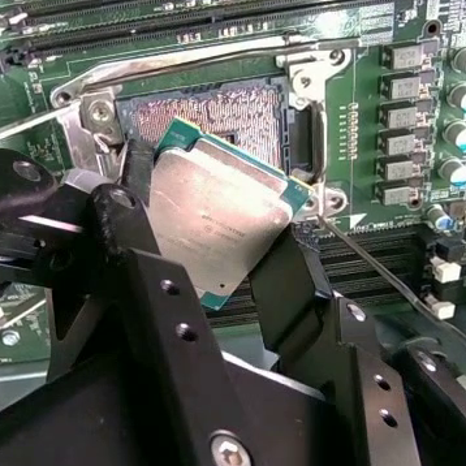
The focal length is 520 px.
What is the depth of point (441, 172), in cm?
19.5
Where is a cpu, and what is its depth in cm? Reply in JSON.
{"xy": [221, 215], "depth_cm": 14.4}
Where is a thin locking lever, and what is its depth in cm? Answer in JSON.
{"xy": [388, 277], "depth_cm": 21.5}
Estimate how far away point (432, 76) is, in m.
0.18
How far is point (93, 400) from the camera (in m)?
0.07
